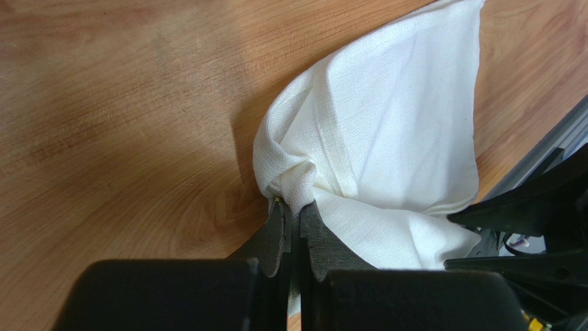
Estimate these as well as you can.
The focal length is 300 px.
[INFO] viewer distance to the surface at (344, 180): 17.3 cm
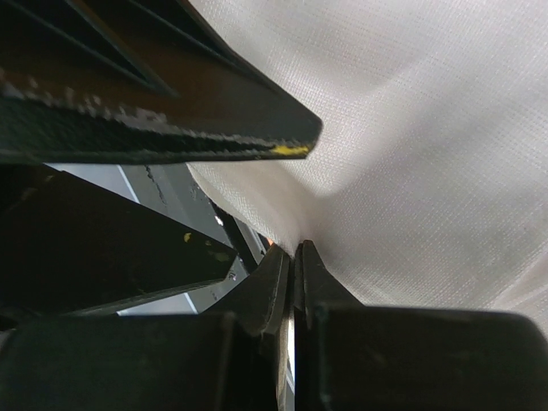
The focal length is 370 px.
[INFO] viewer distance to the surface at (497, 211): 10.9 cm
